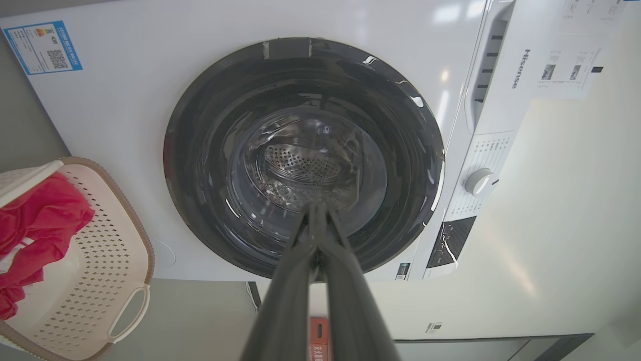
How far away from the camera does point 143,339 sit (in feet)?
2.138

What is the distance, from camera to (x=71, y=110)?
414 millimetres

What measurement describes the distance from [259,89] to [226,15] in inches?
4.21

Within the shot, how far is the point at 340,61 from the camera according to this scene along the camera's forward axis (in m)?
0.330

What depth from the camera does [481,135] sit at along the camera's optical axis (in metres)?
0.421

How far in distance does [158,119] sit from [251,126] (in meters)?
0.160

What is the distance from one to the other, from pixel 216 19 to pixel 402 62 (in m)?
0.272

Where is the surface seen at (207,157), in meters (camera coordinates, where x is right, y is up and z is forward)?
(-0.198, 0.027, 0.433)

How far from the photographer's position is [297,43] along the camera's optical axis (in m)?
0.332

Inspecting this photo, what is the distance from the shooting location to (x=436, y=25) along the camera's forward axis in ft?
1.093

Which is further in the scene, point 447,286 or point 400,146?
point 447,286

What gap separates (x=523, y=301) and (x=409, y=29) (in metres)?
1.016

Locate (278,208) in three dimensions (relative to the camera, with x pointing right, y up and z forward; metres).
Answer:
(-0.089, -0.083, 0.549)

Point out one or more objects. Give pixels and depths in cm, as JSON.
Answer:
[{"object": "basket", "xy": [105, 260], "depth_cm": 49.7}]

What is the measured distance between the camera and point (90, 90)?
0.394 meters

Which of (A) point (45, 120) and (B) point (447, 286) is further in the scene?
(B) point (447, 286)

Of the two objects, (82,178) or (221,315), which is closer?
(82,178)

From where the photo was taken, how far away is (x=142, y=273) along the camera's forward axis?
498 millimetres
